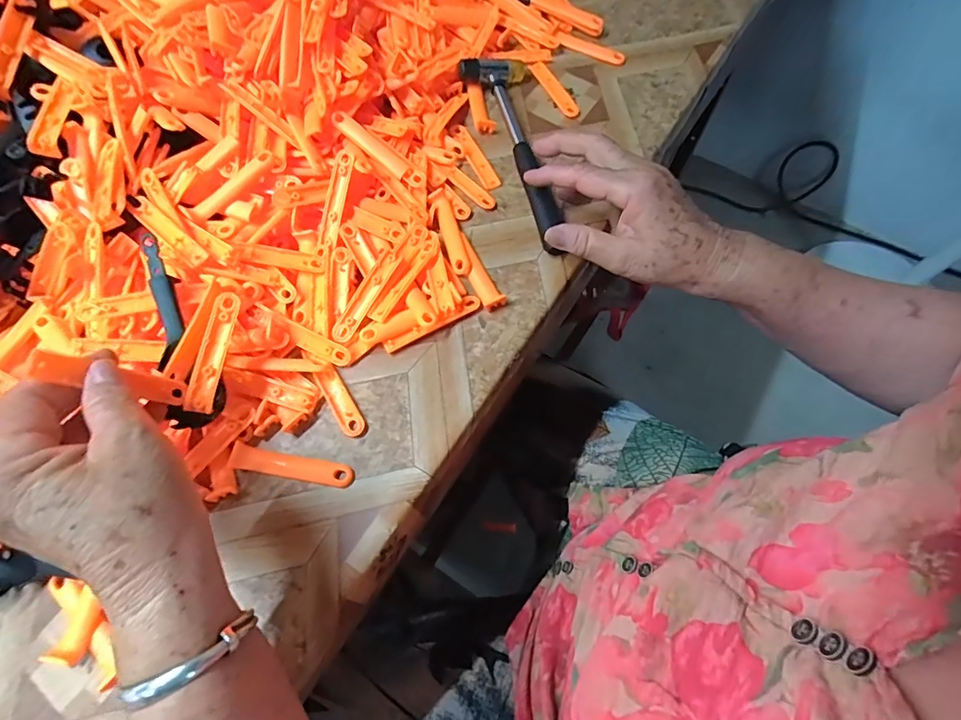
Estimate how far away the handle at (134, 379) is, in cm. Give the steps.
Opposite edges: (26, 363), (183, 391)
Physical span across the view ≈ 8.5 cm
Span in the image = sqrt((183 - 26)^2 + (391 - 363)^2) = 159 px
Focal length ≈ 480 px
Depth = focal length * physical span / span in the image = 480 * 8.5 / 159 = 25.7 cm
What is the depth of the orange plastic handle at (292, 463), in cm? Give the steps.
Opposite edges: (230, 454), (354, 480)
Physical span across the view ≈ 8.2 cm
Span in the image = sqrt((354 - 230)^2 + (480 - 454)^2) = 127 px
Depth = focal length * physical span / span in the image = 480 * 8.2 / 127 = 31.0 cm
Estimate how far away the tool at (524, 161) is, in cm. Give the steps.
Opposite edges: (466, 59), (562, 253)
Physical span across the view ≈ 18.5 cm
Span in the image = sqrt((562 - 466)^2 + (253 - 59)^2) = 216 px
Depth = focal length * physical span / span in the image = 480 * 18.5 / 216 = 41.1 cm
